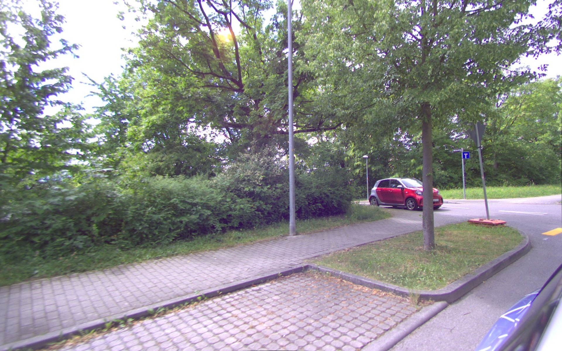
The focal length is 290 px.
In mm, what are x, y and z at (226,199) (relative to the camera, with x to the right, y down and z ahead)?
(-1247, 657, 7129)

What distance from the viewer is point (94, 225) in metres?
5.37

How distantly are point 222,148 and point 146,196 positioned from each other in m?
7.96

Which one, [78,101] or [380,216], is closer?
[78,101]

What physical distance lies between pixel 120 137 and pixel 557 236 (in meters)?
21.3

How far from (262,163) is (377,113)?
16.4 feet

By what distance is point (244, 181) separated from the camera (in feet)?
25.4

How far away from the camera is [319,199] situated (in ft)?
30.1

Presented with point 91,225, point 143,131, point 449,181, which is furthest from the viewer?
point 449,181

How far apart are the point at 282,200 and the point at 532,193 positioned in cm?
1799

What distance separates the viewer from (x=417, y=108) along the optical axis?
18.6ft

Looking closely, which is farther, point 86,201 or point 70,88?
point 70,88

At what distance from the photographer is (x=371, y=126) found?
6441 mm

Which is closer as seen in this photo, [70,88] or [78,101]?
[70,88]

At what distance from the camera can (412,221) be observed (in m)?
8.76

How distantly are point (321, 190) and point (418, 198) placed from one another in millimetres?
6123

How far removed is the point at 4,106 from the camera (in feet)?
18.8

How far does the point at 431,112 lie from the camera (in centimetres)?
673

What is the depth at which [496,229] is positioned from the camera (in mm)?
7263

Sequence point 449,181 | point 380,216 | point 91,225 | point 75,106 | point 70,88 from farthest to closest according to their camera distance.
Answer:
point 449,181, point 380,216, point 75,106, point 70,88, point 91,225

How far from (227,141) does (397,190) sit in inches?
341

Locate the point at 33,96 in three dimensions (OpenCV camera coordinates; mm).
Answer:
(-5111, -1517, 6086)

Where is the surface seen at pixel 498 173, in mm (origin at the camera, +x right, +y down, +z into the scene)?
(20113, 74, 26354)
